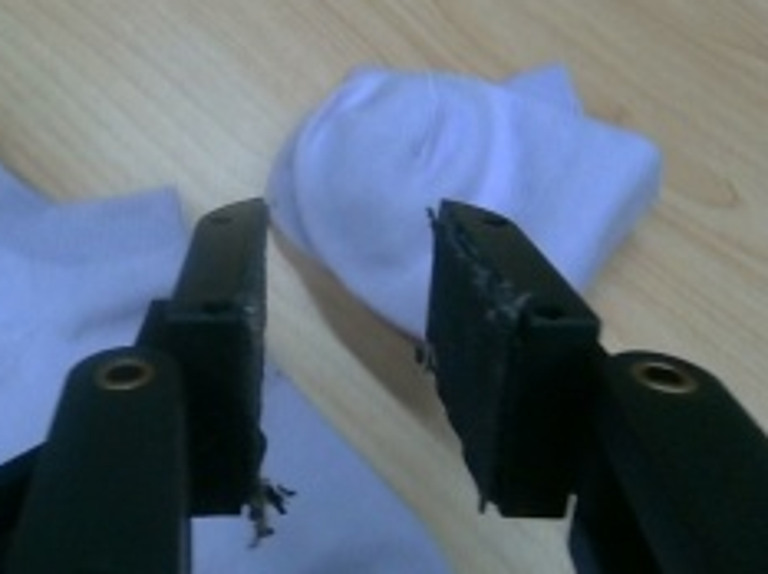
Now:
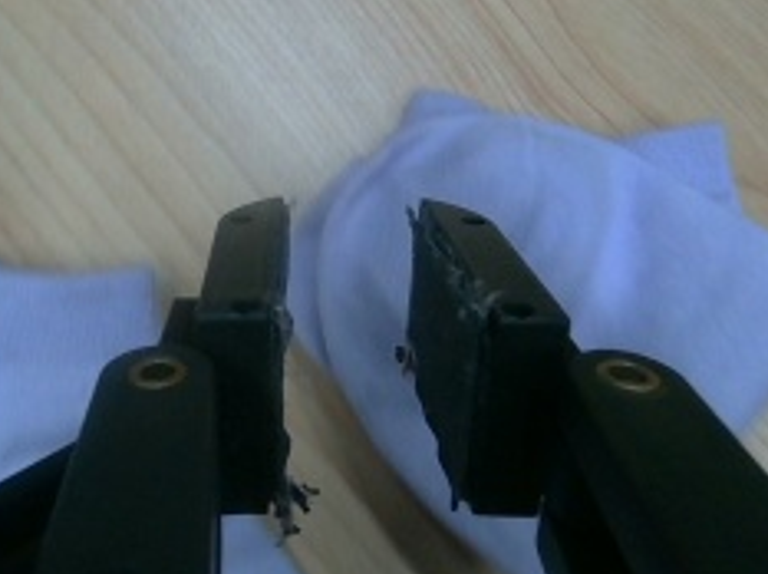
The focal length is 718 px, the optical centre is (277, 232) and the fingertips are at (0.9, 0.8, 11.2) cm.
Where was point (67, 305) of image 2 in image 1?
[113, 220]
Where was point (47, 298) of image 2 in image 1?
[97, 218]
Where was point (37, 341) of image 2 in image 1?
[95, 246]
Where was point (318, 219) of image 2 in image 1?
[288, 151]
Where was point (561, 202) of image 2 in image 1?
[458, 117]
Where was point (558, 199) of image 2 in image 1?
[456, 115]
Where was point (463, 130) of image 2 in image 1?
[385, 80]
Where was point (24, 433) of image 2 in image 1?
[91, 313]
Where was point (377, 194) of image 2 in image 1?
[330, 124]
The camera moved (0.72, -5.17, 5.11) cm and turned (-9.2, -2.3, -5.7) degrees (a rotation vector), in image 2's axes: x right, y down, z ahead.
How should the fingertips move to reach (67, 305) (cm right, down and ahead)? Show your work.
In image 1: (113, 220)
Lens distortion: small
Without the rotation = (113, 220) rotated by (9.2, 2.3, 5.7) degrees = (148, 89)
Parallax in y = 89 − 305 = -216 px
Pixels from centre = 89 − 232 = -143 px
Depth = (focal length × move down − pixels from centre × move ahead) ÷ parallax = (718 × (-5.17) − (-143) × 5.11) ÷ (-216) = (-3712.06 − (-730.73)) ÷ (-216) = -2981.33 ÷ (-216) = 13.8 cm
Right of the camera = (x − centre x) × depth ÷ focal length = (67 − 277) × 13.8 ÷ 718 = -4.0 cm
Down from the camera = (y − centre y) × depth ÷ focal length = (305 − 232) × 13.8 ÷ 718 = 1.4 cm
From the fingertips = (right, down, depth) − fingertips = (-4.0, 1.4, 13.8) − (0.9, 0.8, 11.2) = (-4.9, 0.6, 2.6) cm
Would closing now pinch that exact spot? no
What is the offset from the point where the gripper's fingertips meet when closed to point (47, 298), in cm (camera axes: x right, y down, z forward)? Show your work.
In image 1: (97, 218)
Lens distortion: small
Without the rotation = (97, 218) rotated by (9.2, 2.3, 5.7) degrees = (132, 85)
Parallax in y = 85 − 298 = -213 px
Pixels from centre = 85 − 232 = -147 px
Depth = (focal length × move down − pixels from centre × move ahead) ÷ parallax = (718 × (-5.17) − (-147) × 5.11) ÷ (-213) = (-3712.06 − (-751.17)) ÷ (-213) = -2960.89 ÷ (-213) = 13.9 cm
Right of the camera = (x − centre x) × depth ÷ focal length = (47 − 277) × 13.9 ÷ 718 = -4.5 cm
Down from the camera = (y − centre y) × depth ÷ focal length = (298 − 232) × 13.9 ÷ 718 = 1.3 cm
From the fingertips = (right, down, depth) − fingertips = (-4.5, 1.3, 13.9) − (0.9, 0.8, 11.2) = (-5.4, 0.5, 2.7) cm
Would closing now pinch that exact spot? no
